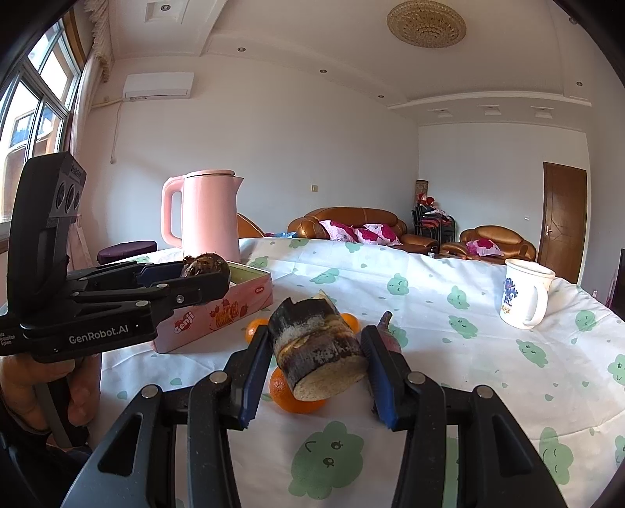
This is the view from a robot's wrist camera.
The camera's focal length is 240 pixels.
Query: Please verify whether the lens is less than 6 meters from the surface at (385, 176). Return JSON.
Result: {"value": true}
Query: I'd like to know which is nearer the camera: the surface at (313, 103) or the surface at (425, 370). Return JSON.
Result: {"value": "surface at (425, 370)"}
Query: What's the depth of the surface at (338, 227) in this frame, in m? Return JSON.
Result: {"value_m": 2.71}
